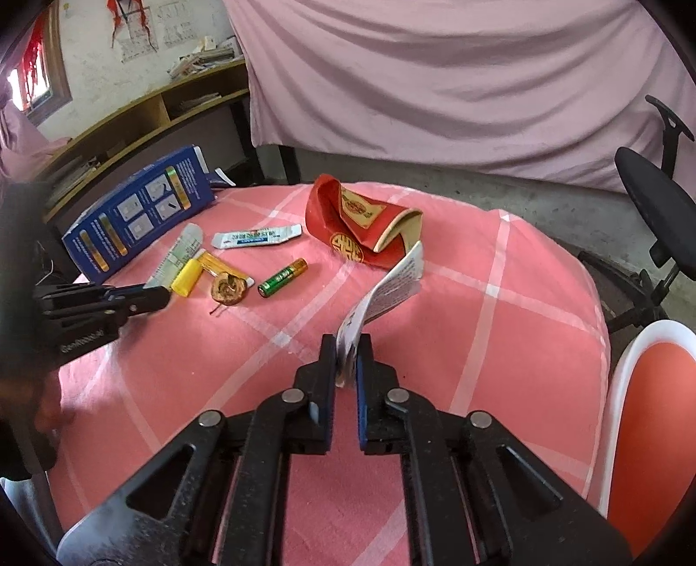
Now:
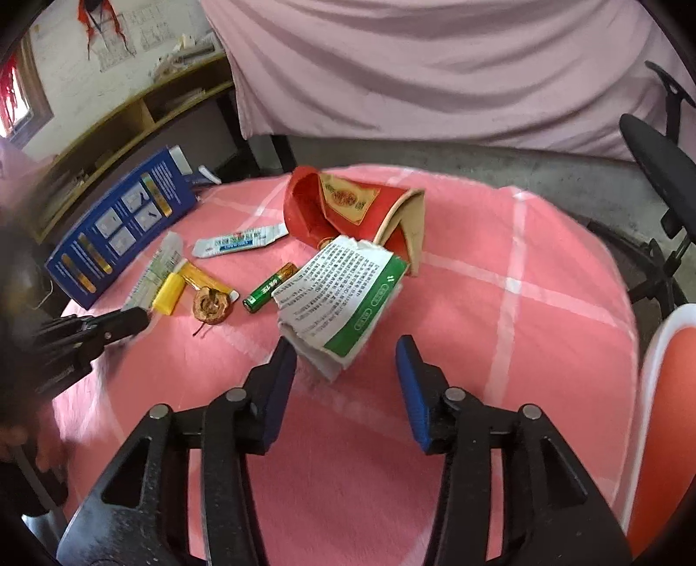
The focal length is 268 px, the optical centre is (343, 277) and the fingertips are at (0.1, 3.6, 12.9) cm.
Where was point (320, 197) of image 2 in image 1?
[339, 202]
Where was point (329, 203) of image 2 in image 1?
[344, 209]
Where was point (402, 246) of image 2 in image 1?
[402, 252]
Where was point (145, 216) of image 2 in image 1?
[165, 206]
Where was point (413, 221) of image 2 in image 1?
[412, 233]
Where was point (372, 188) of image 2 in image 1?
[378, 203]
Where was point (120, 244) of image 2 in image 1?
[138, 229]
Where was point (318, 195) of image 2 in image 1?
[337, 199]
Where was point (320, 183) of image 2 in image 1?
[340, 189]
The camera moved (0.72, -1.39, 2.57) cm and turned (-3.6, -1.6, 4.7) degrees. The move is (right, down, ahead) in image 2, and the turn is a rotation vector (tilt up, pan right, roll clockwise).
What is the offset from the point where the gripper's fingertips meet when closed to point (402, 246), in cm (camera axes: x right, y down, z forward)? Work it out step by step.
Same point in image 1: (402, 252)
Lens distortion: small
Corrected for the turn = (402, 252) rotated by (3.6, 1.6, -4.7) degrees = (407, 230)
Parallax in y = 230 − 246 = -16 px
Pixels from centre = 230 − 277 = -47 px
Depth = (focal length × move down − pixels from centre × move ahead) ÷ parallax = (268 × (-1.39) − (-47) × 2.57) ÷ (-16) = (-372.52 − (-120.79)) ÷ (-16) = -251.73 ÷ (-16) = 15.7 cm
Right of the camera = (x − centre x) × depth ÷ focal length = (402 − 343) × 15.7 ÷ 268 = 3.5 cm
Down from the camera = (y − centre y) × depth ÷ focal length = (246 − 277) × 15.7 ÷ 268 = -1.8 cm
From the fingertips = (right, down, depth) − fingertips = (3.5, -1.8, 15.7) − (0.1, 3.6, 12.9) = (3.4, -5.4, 2.8) cm
Between the fingers? no
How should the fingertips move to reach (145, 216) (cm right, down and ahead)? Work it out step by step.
Same point in image 1: (165, 206)
Lens distortion: too large to triangulate
Depth ≈ 21.1 cm
Right of the camera ≈ -20.1 cm
Down from the camera ≈ -6.2 cm
From the fingertips = (right, down, depth) − fingertips = (-20.1, -6.2, 21.1) − (0.1, 3.6, 12.9) = (-20.2, -9.8, 8.2) cm
Between the fingers? no
